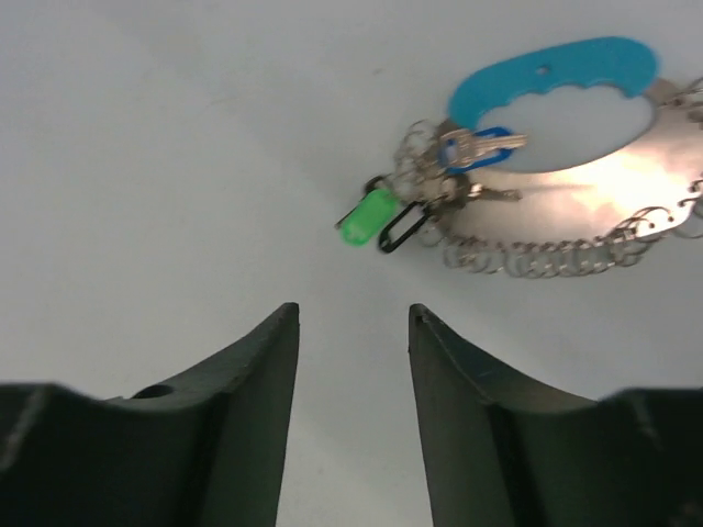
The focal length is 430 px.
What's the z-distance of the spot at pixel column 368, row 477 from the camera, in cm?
I'd estimate 33.5cm.
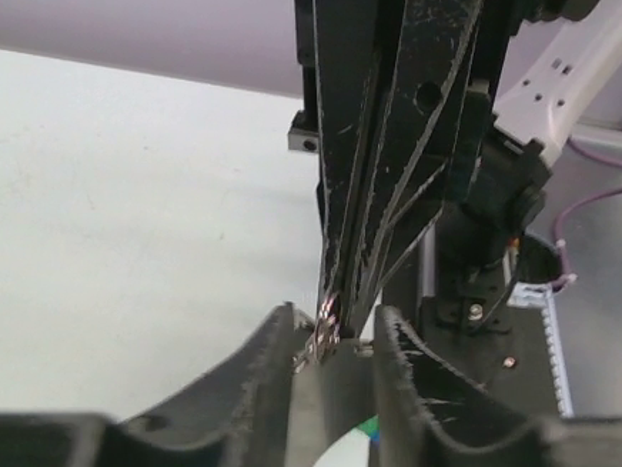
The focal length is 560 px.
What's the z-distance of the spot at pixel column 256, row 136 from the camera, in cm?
I'd estimate 68.3cm.
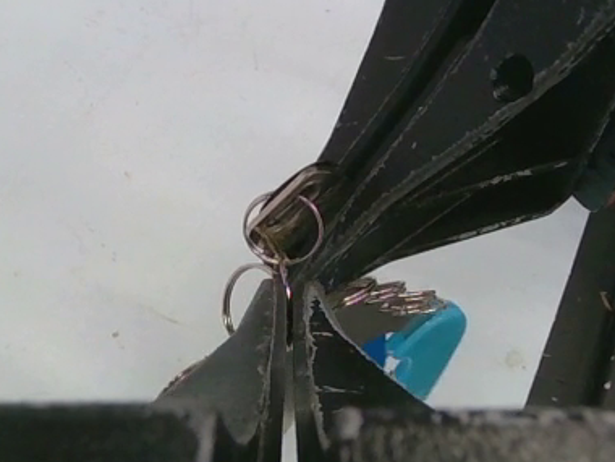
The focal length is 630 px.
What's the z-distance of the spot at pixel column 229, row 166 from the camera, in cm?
I'd estimate 48.8cm.
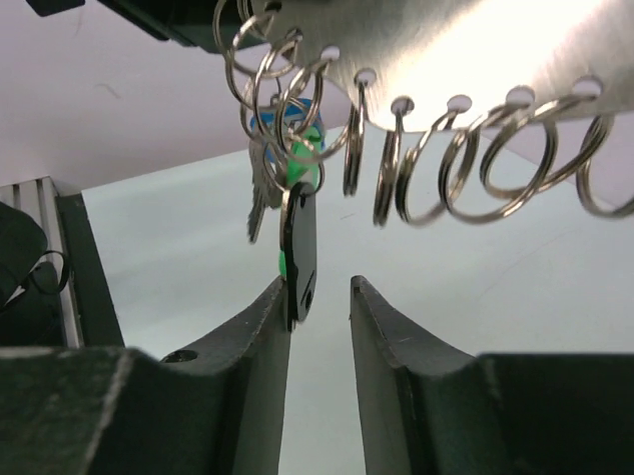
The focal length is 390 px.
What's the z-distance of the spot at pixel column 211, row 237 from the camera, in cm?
I'd estimate 51.0cm.
